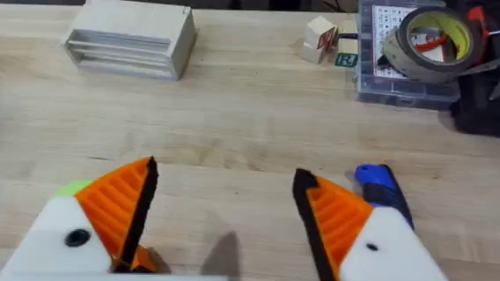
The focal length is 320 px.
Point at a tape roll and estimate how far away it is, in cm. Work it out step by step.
Position in the image: (430, 70)
Edges: (406, 75), (462, 15)
Apparent span = √((462 - 406)² + (75 - 15)²) = 82 px
Real span ≈ 11.2 cm
Distance from the camera = focal length × real span / apparent span = 320 × 11.2 / 82 = 43.7 cm
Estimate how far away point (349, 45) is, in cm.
48.9
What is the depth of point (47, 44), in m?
0.58
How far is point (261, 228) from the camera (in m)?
0.40
